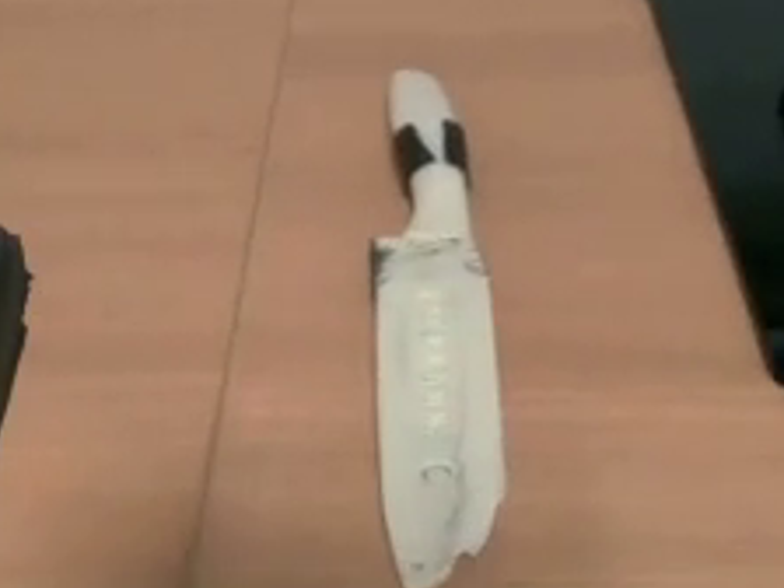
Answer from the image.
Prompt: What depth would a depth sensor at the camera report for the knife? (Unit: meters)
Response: 0.376

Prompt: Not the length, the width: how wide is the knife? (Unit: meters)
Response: 0.039

